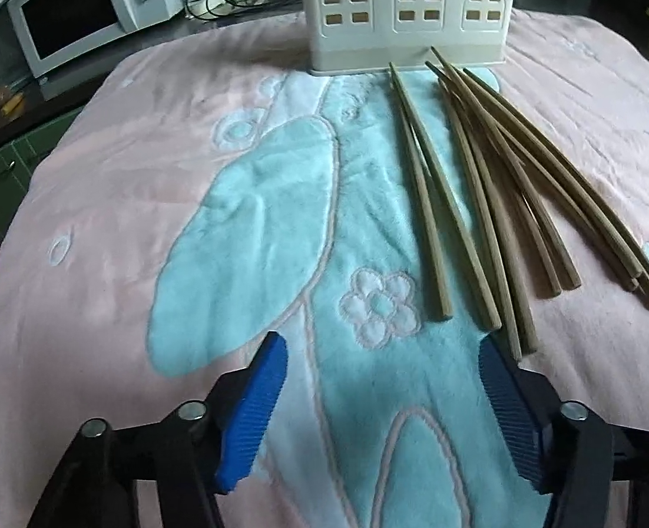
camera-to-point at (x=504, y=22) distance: 0.25 metres
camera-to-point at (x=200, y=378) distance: 0.16 metres
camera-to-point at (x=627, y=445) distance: 0.05 metres
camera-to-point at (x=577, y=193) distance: 0.18 metres
